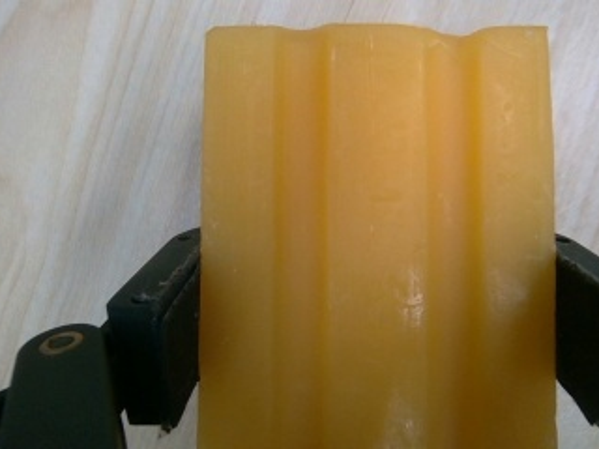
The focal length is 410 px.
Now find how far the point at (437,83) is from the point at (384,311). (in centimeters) 4.5
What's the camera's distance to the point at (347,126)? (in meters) 0.076
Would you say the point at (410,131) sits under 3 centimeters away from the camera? No
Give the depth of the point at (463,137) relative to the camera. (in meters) 0.075
